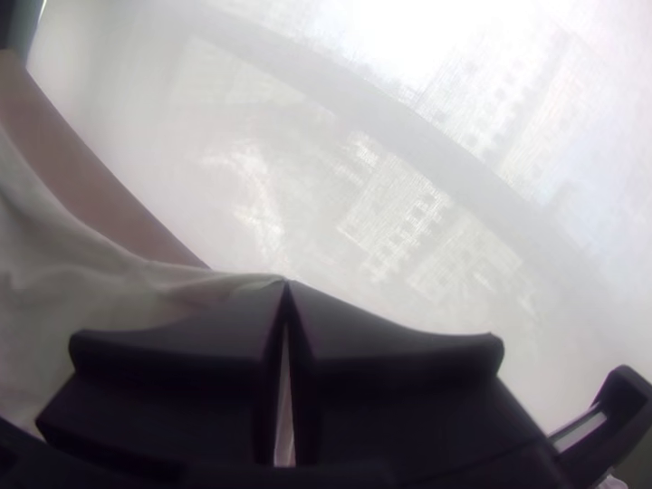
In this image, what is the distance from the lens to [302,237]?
17.89 inches

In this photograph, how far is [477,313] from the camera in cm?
41.4

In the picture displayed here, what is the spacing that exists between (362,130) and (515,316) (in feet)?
1.157

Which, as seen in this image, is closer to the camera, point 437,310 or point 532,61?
point 532,61

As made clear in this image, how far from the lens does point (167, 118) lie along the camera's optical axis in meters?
0.456

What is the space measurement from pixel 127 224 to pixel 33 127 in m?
0.197

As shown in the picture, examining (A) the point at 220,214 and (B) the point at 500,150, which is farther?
(A) the point at 220,214

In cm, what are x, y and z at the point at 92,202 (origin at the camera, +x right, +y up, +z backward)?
(-20.6, 3.2, -21.8)

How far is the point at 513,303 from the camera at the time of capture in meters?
0.394

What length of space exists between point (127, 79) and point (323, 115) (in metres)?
0.406

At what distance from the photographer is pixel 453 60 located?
12.67 inches

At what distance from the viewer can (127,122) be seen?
0.478 m

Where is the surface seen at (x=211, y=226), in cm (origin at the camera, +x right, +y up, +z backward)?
(-18.8, 2.7, -48.8)

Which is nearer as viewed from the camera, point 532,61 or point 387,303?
point 532,61

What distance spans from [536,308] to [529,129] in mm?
253

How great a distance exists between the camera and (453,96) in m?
0.342

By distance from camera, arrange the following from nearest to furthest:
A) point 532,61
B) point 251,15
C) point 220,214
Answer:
point 532,61 → point 251,15 → point 220,214

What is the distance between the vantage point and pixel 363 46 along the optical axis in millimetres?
347

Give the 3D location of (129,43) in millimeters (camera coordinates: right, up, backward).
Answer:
(-372, 380, -415)

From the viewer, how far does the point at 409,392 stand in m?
0.043

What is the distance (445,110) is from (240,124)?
0.294m

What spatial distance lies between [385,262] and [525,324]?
0.814ft

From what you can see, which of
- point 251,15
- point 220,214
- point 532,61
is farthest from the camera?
point 220,214
